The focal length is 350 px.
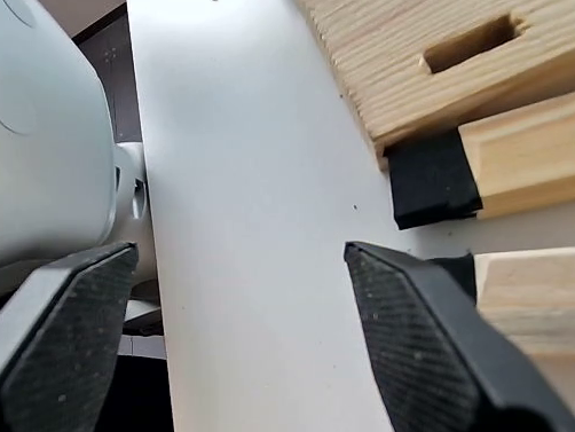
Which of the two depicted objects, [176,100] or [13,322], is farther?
[176,100]

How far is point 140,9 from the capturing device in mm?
308

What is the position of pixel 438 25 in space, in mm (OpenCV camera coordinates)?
(65, -83, 165)

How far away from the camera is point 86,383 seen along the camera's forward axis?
6.4 centimetres

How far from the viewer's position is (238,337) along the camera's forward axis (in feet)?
0.56

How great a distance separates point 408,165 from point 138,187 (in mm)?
163

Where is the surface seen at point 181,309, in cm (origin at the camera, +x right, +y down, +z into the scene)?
(-5.9, 5.2, 18.6)

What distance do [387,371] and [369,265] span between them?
0.02 metres

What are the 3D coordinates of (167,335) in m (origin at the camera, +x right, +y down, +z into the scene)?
(-0.067, 0.067, 0.186)

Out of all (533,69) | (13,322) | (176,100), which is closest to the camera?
(13,322)

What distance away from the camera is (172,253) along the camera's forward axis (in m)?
0.20

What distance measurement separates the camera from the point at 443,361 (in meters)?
0.06

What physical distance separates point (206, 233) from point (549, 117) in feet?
0.53

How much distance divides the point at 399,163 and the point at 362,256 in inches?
2.99

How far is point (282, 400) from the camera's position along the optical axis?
0.507ft

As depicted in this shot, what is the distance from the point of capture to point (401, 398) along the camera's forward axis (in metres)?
0.07

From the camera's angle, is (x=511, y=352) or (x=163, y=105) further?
(x=163, y=105)

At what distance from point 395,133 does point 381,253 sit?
3.30 inches

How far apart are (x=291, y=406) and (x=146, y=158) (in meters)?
0.18

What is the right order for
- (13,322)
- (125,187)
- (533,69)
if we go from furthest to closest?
(125,187)
(533,69)
(13,322)

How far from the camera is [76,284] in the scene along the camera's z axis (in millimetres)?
65

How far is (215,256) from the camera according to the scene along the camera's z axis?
0.635 ft
